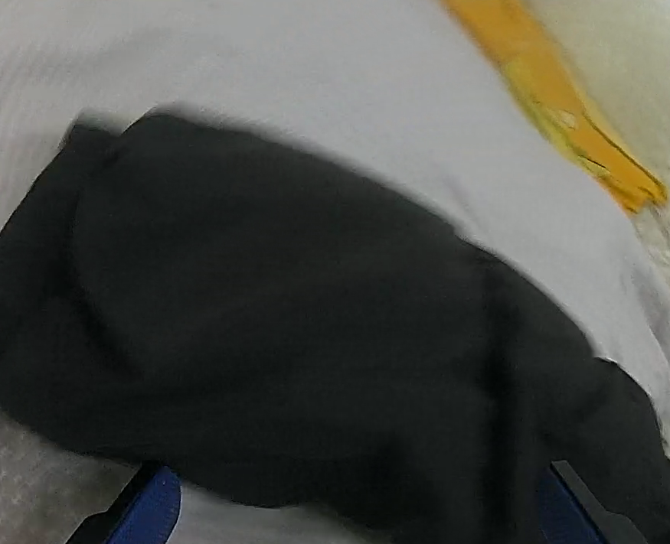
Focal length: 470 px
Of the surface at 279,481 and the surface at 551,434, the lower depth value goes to the surface at 279,481.
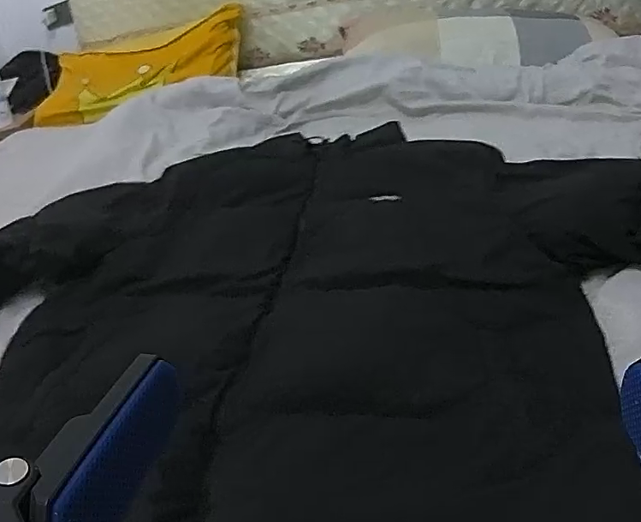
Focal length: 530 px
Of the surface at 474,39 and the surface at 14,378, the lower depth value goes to the surface at 14,378.
